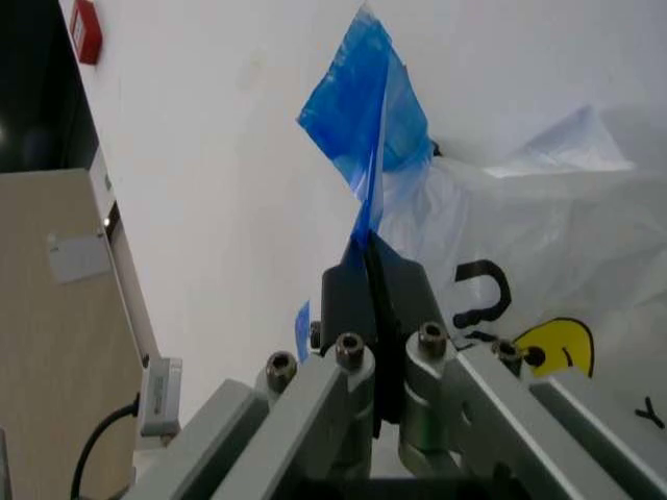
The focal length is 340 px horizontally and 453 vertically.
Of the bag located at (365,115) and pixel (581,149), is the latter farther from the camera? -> Yes.
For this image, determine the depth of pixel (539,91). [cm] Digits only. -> 33.0
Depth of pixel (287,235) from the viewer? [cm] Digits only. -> 55.8
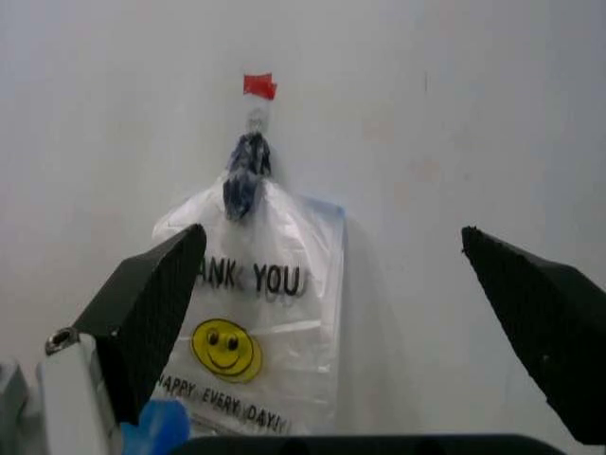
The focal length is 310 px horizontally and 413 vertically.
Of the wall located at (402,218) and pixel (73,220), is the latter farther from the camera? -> Yes.
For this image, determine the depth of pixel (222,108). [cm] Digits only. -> 53.0
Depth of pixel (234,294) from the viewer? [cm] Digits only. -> 46.1
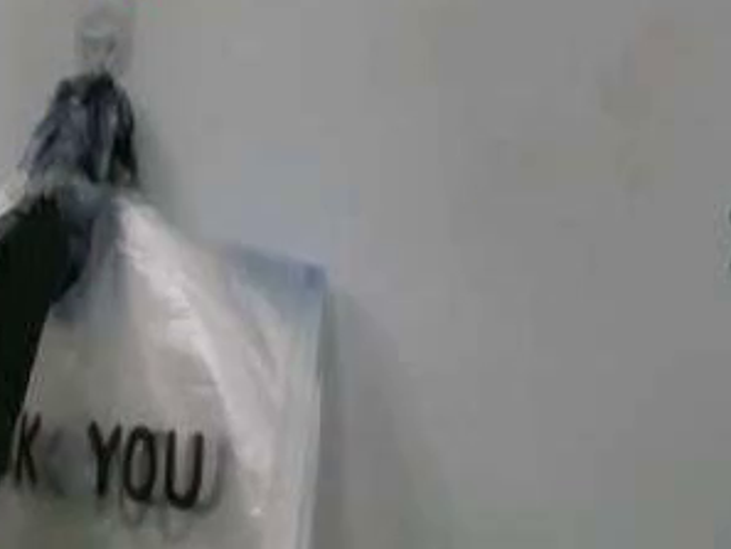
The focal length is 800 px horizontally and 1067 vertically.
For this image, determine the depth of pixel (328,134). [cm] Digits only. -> 47.2
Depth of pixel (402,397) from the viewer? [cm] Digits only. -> 46.2
